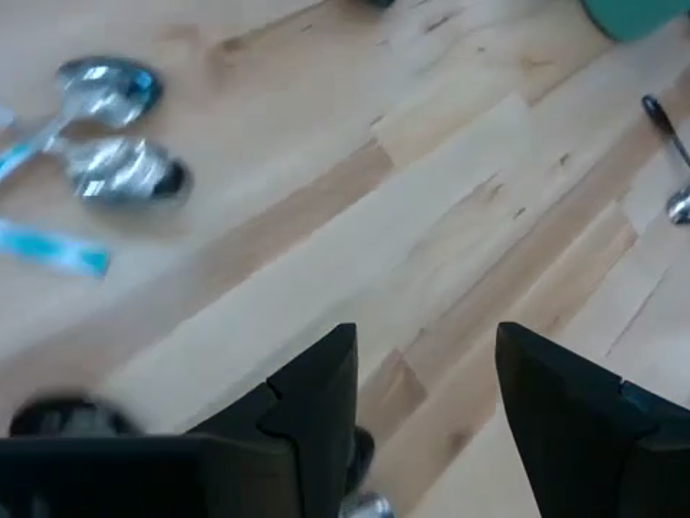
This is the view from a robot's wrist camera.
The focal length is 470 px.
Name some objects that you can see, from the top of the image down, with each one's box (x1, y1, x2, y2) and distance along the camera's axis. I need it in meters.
- metal spoon: [45, 137, 193, 206], 0.230 m
- black round object: [9, 396, 141, 437], 0.203 m

